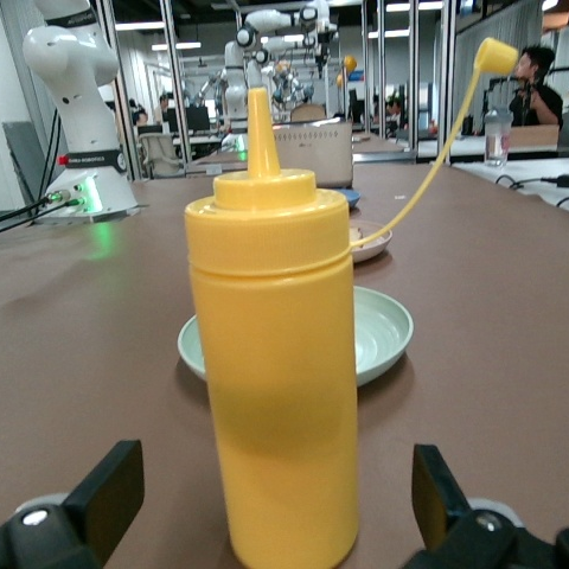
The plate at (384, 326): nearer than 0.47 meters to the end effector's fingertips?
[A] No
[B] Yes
[B] Yes
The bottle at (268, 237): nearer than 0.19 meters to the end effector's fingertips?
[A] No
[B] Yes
[B] Yes
